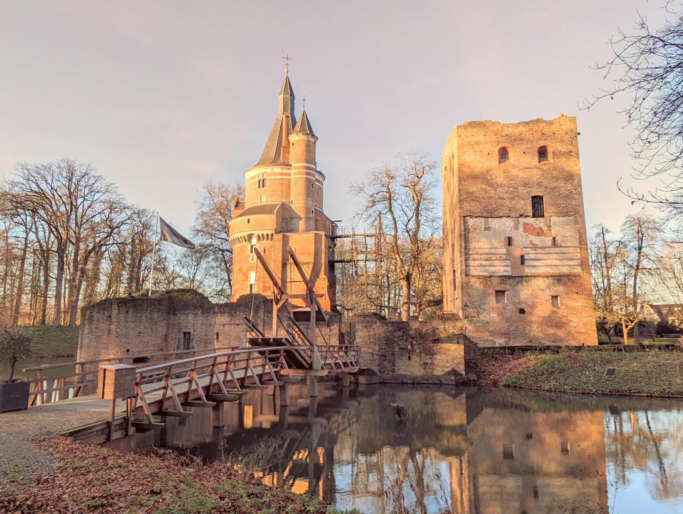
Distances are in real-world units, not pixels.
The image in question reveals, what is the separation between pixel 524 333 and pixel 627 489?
17.0 meters

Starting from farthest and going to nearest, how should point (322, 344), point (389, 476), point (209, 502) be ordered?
point (322, 344), point (389, 476), point (209, 502)

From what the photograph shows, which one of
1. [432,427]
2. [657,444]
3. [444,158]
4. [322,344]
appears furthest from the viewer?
[444,158]

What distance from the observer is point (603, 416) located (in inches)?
533

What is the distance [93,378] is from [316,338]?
9.62 m

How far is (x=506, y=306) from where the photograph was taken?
24.4 metres

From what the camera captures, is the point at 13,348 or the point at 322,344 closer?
the point at 13,348

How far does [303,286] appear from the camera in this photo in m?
33.5

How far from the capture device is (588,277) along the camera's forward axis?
24.2 m

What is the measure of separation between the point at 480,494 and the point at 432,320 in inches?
613

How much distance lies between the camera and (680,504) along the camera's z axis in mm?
7051

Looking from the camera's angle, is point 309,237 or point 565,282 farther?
point 309,237

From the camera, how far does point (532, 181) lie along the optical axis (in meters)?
25.3

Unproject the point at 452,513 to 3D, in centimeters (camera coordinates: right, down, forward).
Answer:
(141, 324, 617)

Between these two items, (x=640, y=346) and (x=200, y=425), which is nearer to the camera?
(x=200, y=425)

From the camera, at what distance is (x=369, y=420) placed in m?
13.4

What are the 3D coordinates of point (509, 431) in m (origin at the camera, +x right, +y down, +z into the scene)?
(4.17, 4.30, 11.99)

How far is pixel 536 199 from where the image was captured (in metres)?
25.3

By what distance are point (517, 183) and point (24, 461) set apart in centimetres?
2440

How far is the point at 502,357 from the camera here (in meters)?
22.4

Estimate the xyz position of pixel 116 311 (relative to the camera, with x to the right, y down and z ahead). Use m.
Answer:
(-10.50, 2.52, 23.17)

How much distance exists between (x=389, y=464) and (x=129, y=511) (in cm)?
566

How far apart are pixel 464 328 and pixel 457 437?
12.8m
